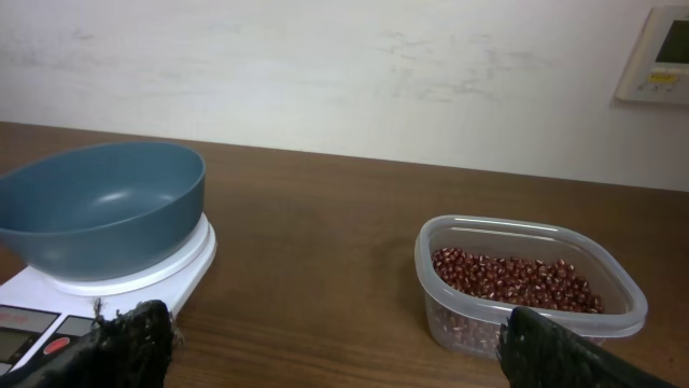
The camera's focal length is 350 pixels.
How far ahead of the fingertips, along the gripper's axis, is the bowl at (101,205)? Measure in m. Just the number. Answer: 0.252
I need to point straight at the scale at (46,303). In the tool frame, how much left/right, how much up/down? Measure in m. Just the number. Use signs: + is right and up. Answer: (-0.240, -0.127)
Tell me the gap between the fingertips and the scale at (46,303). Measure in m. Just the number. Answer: 0.308
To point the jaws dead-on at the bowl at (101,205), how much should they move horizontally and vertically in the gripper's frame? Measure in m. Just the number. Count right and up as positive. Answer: (-0.253, -0.091)
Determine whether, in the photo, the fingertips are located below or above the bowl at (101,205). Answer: below
